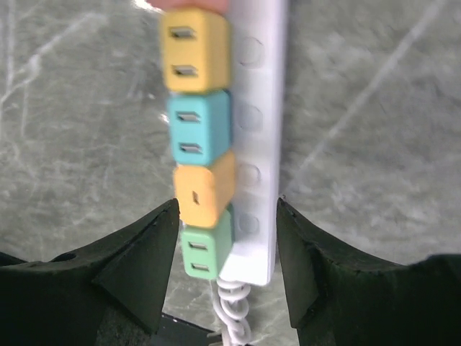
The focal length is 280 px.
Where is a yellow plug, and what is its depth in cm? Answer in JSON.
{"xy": [196, 40], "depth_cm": 14.0}
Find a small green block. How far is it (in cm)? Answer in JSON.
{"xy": [207, 248], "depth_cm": 18.7}
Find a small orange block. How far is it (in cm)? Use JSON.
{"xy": [205, 189], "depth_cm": 17.1}
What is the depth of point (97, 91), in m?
0.253
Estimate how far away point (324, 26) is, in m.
0.189
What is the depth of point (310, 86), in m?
0.204
